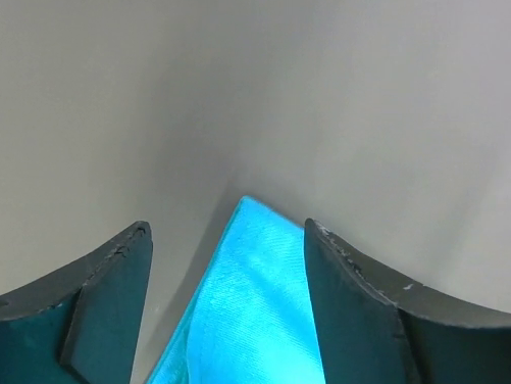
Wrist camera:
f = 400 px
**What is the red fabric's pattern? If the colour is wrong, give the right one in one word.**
Blue

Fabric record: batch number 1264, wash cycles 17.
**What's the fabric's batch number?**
Batch number 1264

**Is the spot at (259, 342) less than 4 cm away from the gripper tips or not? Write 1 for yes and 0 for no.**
0

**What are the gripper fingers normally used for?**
They are used to grasp and hold objects.

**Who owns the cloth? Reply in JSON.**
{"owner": null, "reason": "can't tell from the photo"}

